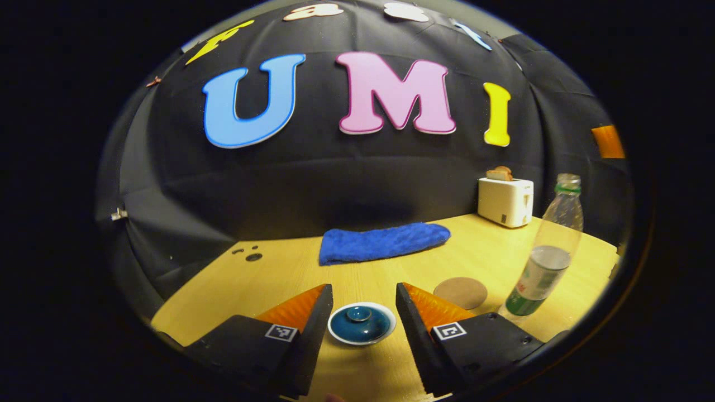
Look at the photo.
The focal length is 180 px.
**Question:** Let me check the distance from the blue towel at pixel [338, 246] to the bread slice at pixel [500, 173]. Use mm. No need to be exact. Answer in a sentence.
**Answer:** From the blue towel at pixel [338, 246] to the bread slice at pixel [500, 173] it is 574mm.

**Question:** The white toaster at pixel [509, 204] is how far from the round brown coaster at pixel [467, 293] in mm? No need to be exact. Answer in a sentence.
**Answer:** The distance from the round brown coaster at pixel [467, 293] to the white toaster at pixel [509, 204] is 369mm.

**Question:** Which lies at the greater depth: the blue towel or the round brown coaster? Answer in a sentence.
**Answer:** Comparing the blue towel with the round brown coaster, the object at greater depth is the blue towel.

